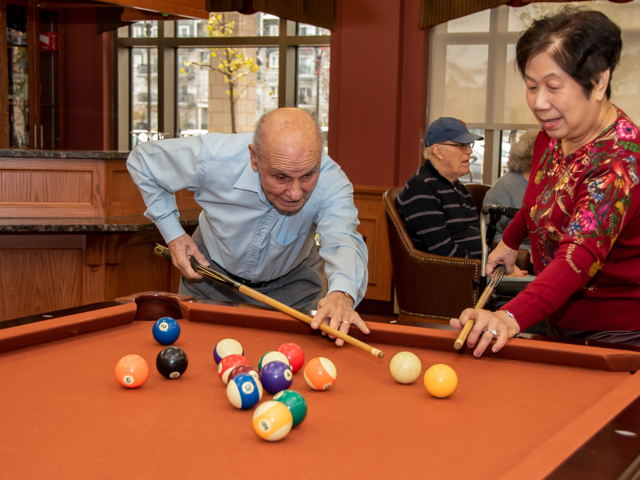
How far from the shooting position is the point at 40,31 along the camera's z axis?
596 centimetres

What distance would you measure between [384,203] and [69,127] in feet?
12.7

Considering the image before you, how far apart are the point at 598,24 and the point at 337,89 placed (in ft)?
12.0

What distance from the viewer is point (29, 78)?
5.81m

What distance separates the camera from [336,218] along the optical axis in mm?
2069

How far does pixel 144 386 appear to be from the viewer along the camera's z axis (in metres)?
1.29

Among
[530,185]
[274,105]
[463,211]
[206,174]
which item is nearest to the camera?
[530,185]

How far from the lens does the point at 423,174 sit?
333 cm

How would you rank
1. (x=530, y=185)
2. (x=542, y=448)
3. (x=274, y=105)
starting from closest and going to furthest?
(x=542, y=448)
(x=530, y=185)
(x=274, y=105)

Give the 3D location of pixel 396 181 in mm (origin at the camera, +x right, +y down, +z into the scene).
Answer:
(565, -434, 4996)

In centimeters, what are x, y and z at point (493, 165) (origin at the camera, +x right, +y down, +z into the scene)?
(128, -55, 500)

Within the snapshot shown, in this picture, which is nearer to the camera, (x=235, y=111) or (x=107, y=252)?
(x=107, y=252)

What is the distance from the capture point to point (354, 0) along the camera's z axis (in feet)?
16.0

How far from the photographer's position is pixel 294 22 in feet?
18.0

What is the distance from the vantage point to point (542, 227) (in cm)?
169

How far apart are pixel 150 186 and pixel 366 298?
116 inches

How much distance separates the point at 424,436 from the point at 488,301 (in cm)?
206

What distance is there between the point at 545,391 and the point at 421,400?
9.4 inches

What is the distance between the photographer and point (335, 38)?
4996mm

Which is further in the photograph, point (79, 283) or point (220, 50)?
point (220, 50)

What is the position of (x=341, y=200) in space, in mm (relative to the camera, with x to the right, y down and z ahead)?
(66, -121, 2116)

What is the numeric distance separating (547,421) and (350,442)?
344mm

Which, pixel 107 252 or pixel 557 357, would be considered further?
pixel 107 252
